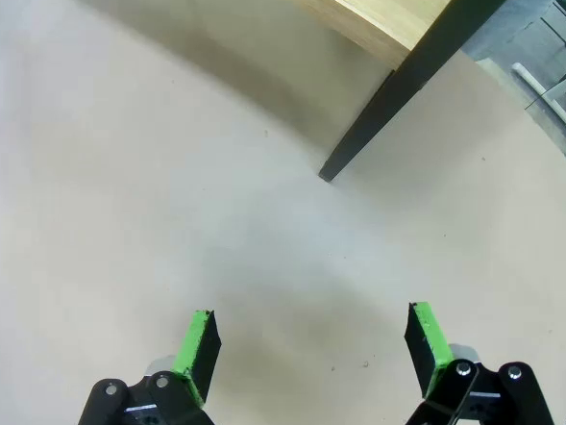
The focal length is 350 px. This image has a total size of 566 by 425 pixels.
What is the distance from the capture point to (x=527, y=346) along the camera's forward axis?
0.836 feet

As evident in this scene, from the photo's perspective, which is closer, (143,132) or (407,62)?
(407,62)

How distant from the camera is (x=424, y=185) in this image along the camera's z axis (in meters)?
0.267

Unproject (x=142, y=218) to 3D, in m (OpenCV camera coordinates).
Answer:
(-0.104, 0.004, 0.243)

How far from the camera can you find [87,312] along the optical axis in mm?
228

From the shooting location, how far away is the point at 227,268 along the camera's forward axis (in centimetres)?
24.4

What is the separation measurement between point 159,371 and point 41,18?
1.229 ft

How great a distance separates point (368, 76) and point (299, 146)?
0.301 ft

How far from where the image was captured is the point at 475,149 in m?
0.277

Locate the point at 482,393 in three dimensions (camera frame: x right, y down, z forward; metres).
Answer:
(0.058, 0.053, 0.080)

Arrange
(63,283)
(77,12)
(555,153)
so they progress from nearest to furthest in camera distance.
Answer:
1. (63,283)
2. (77,12)
3. (555,153)

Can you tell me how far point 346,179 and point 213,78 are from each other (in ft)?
0.441

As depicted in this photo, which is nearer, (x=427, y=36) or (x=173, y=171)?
(x=427, y=36)

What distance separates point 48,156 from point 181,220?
0.134 metres

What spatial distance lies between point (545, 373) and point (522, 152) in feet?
0.750

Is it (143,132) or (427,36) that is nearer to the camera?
(427,36)

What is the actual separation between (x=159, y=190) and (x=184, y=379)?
0.180 metres

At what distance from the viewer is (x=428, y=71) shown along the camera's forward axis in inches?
4.48

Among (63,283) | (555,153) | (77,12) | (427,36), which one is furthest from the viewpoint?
(555,153)

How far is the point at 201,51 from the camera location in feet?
0.877

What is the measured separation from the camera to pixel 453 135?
0.277 meters

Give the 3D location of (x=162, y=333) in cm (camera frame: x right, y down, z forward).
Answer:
(-8.8, 8.7, 23.2)

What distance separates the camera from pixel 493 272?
0.859 ft
